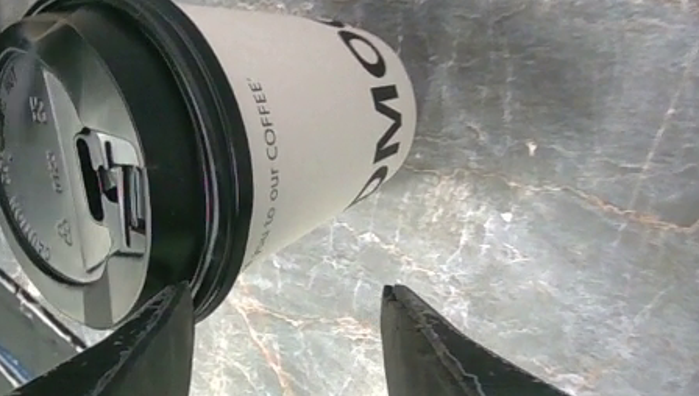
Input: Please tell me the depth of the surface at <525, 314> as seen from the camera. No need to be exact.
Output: Maybe 23 cm.
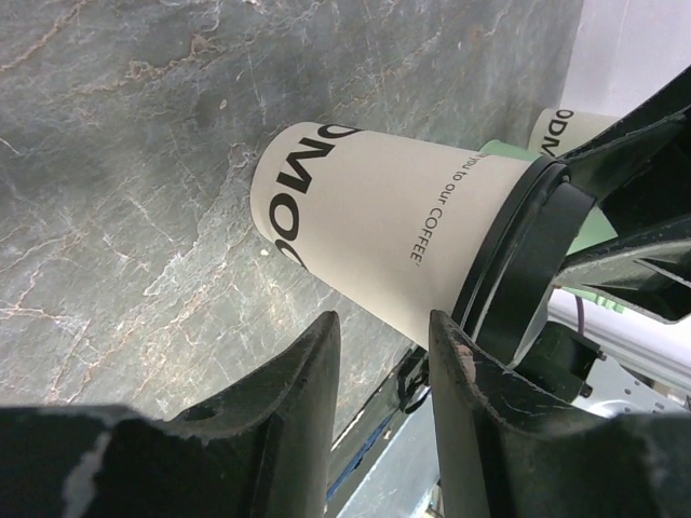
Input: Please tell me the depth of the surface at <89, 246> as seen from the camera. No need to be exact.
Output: Maybe 16 cm.
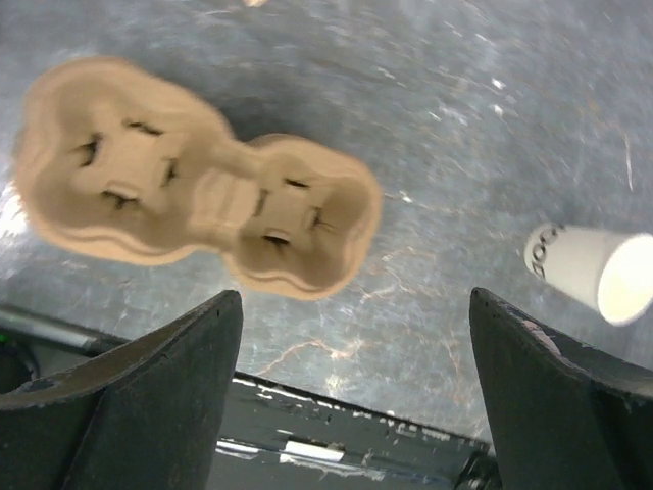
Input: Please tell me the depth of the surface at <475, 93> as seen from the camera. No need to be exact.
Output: Maybe 41 cm.
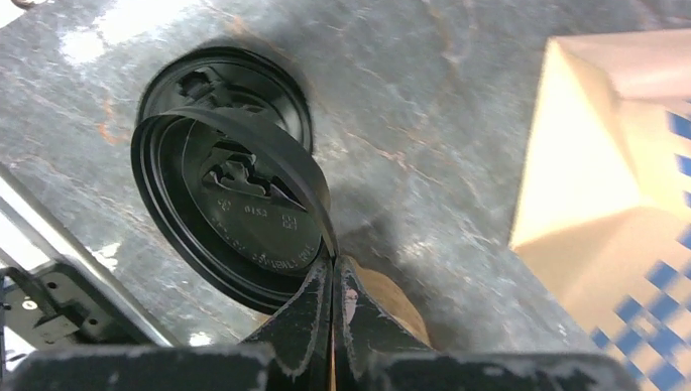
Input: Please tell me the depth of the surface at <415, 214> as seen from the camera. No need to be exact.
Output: Maybe 31 cm.
